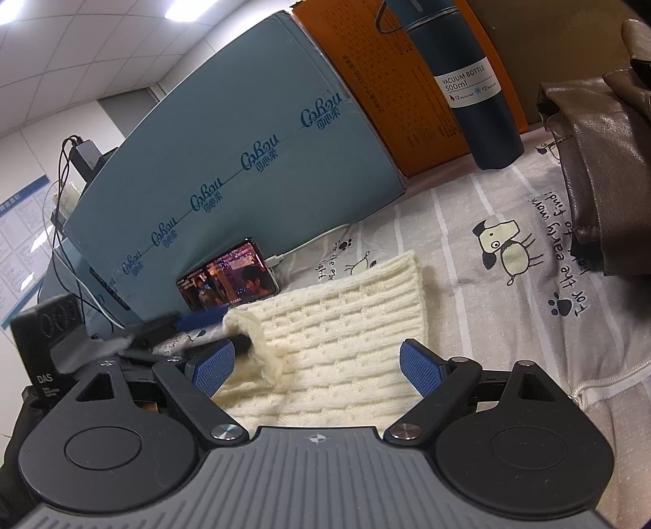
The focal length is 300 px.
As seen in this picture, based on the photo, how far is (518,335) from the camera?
0.431ft

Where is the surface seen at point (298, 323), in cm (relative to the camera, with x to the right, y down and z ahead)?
(-1.5, 4.3, 23.6)

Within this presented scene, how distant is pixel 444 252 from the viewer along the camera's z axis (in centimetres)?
21.1

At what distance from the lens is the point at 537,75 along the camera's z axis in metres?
0.25

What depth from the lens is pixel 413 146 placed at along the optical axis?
37.3 centimetres

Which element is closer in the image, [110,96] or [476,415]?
[476,415]

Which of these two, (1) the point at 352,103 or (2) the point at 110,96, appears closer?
(1) the point at 352,103

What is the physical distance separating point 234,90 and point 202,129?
0.06 meters

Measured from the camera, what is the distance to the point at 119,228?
37.6 centimetres

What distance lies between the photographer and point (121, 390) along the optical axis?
0.06 meters

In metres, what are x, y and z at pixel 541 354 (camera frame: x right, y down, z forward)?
(0.111, 0.042, 0.115)

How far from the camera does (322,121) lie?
0.32 metres

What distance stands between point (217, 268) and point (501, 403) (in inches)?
14.29

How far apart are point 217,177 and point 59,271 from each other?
409 mm

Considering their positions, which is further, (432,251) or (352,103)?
(352,103)

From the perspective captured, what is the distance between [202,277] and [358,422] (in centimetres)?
31.1

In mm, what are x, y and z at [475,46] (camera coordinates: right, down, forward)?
(161, -224, 212)

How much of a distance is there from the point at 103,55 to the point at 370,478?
3.37 metres

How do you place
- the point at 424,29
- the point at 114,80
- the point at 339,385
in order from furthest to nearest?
the point at 114,80 → the point at 424,29 → the point at 339,385

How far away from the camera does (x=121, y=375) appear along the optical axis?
0.233 ft

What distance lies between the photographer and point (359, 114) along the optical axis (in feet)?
1.05

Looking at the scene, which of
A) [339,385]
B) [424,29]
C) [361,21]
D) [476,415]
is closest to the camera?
[476,415]

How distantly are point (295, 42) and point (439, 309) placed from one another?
1.023 feet
